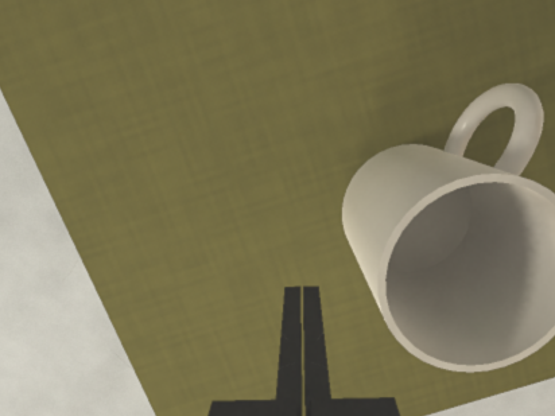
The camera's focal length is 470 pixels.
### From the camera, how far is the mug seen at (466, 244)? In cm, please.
26.8 centimeters.

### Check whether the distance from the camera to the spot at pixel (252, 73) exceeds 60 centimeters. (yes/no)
No.

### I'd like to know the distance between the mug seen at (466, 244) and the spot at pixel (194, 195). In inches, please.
6.3 inches.

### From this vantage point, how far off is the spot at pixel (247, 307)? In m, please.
0.291 meters.

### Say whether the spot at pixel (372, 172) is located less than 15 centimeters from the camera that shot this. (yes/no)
No.

